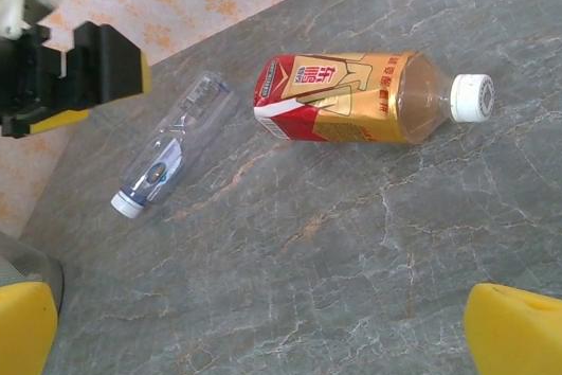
A hand reaching in from which edge of the photo is more likely to knock the white cap at column 471, row 100, right or left?
Right
If the gripper sweeps from the far right of the camera view to the far left, does it pass the white cap at column 471, row 100 after or before passing its current position?
Before
Sharing only one half of the picture, left or right, which half would mostly leave out the red-and-gold labelled bottle at column 394, row 97?
Left
Suppose the image is cut down the middle and the two halves trade places. Would the red-and-gold labelled bottle at column 394, row 97 then sit in the left-hand half?
Yes
